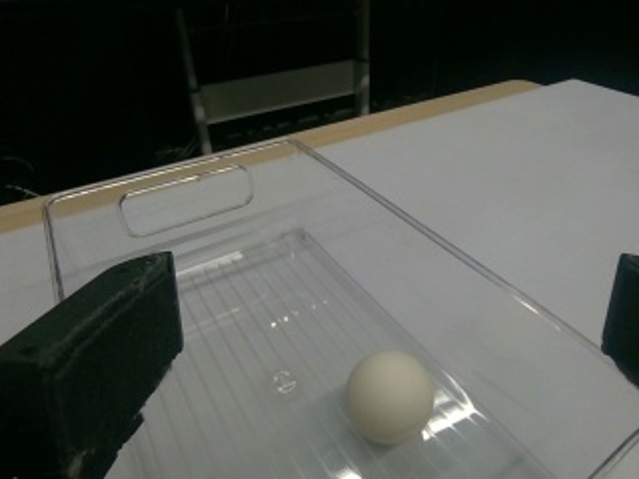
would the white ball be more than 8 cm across no
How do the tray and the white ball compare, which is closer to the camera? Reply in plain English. Between the tray and the white ball, the one more in the foreground is the white ball.
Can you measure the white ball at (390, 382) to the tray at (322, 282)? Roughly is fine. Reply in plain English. The white ball at (390, 382) and the tray at (322, 282) are 12 cm apart.
